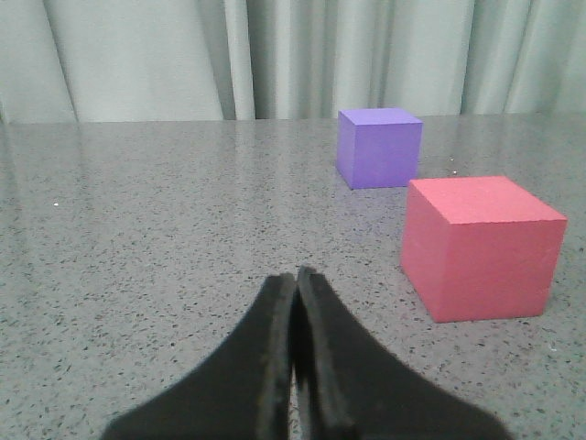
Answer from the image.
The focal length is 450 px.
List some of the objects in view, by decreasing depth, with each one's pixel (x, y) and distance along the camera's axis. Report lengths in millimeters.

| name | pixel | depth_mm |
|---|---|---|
| purple cube | [377, 148] | 392 |
| red cube | [473, 247] | 222 |

